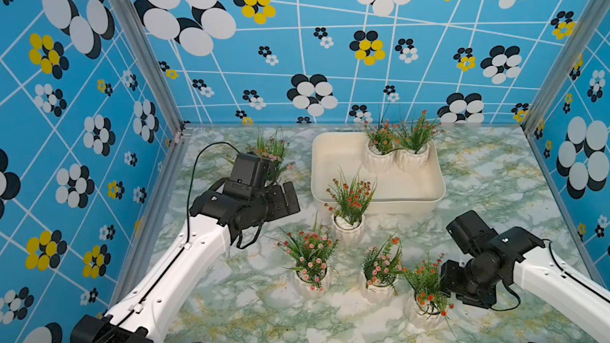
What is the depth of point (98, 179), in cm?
86.8
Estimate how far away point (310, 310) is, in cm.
85.8
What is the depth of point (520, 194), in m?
1.060
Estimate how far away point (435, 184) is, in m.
1.080
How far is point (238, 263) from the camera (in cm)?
92.6
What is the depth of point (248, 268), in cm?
91.9
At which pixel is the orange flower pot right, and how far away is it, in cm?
(425, 128), 103.1 cm
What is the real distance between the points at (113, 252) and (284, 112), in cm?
63.1
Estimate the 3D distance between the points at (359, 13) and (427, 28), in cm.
19.2
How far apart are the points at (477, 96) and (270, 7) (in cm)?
69.3
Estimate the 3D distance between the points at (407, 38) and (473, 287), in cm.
67.4
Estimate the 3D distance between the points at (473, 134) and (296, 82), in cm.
60.2
